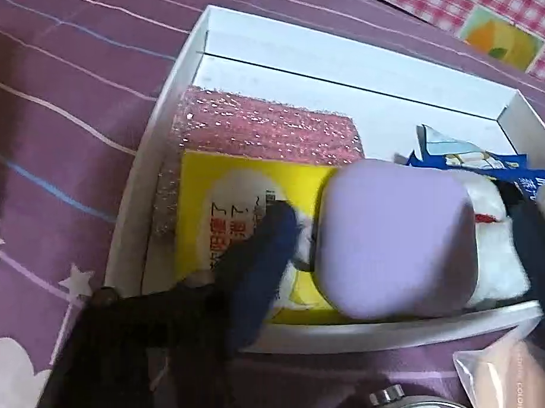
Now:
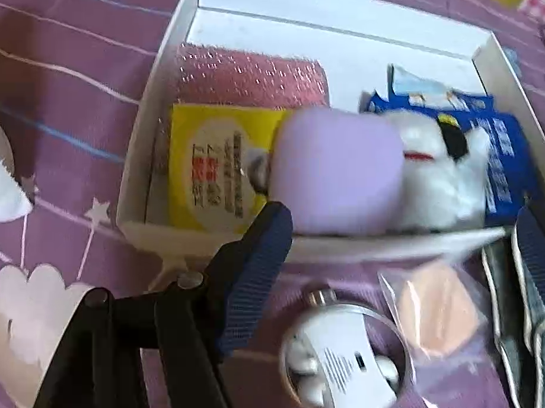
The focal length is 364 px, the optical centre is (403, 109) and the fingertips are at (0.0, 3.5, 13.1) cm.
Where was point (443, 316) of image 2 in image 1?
[522, 394]
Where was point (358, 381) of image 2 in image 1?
out of view
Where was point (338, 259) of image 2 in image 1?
[398, 346]
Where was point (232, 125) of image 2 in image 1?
[264, 182]
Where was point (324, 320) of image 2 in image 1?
out of view
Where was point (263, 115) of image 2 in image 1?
[299, 172]
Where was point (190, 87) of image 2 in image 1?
[201, 136]
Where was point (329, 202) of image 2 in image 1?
[389, 275]
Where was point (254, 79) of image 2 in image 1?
[278, 131]
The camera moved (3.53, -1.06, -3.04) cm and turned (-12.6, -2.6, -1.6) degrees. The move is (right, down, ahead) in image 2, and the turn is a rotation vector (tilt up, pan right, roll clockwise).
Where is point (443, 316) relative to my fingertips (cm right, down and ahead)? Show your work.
In image 1: (522, 394)
Lens distortion: too large to triangulate
Depth: about 17.6 cm
Right of the camera: about 2.2 cm
Down from the camera: about 11.4 cm
Offset = (right, down, depth) - fingertips = (2.2, 11.4, 17.6) - (0.0, 3.5, 13.1) = (2.2, 7.9, 4.5) cm
Between the fingers? no
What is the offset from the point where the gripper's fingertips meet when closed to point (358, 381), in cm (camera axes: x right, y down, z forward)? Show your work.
In image 1: out of view, so can't triangulate
Depth: about 12.9 cm
Right of the camera: about -2.0 cm
Down from the camera: about 12.2 cm
Offset = (right, down, depth) - fingertips = (-2.0, 12.2, 12.9) - (0.0, 3.5, 13.1) = (-2.0, 8.7, -0.2) cm
Between the fingers? no
